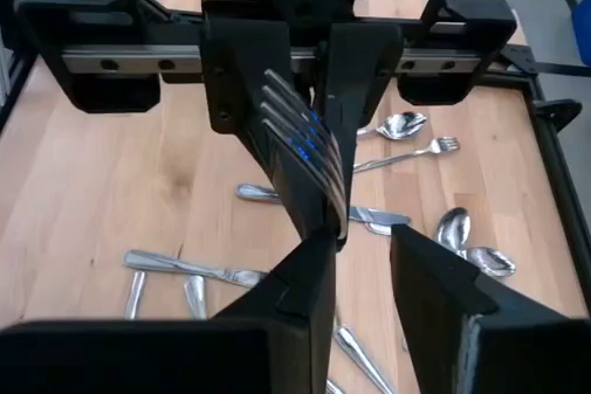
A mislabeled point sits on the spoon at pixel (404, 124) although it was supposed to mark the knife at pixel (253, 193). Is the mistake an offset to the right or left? right
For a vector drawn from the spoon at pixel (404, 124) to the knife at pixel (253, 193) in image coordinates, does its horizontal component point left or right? left
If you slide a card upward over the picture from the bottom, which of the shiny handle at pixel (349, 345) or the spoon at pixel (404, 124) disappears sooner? the shiny handle
